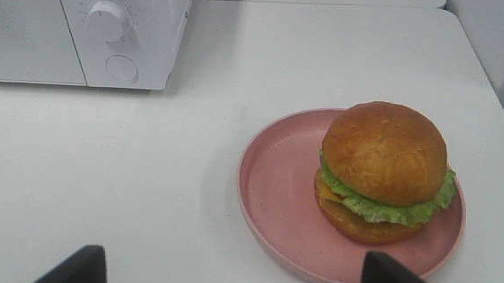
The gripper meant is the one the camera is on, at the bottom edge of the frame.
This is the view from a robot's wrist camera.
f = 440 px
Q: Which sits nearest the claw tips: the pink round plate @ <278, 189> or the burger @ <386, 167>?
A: the burger
